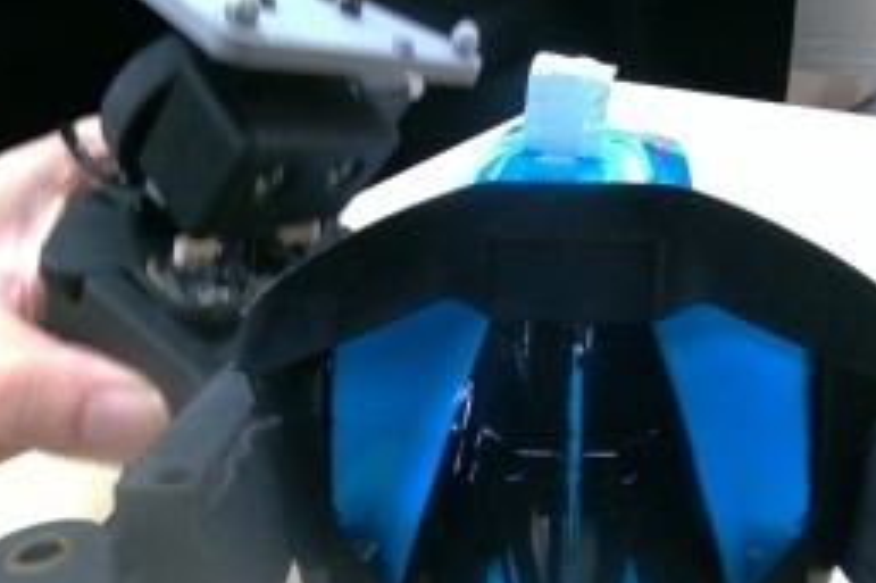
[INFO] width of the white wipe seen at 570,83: 3.7 centimeters
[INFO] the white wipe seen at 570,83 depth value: 31.9 centimeters
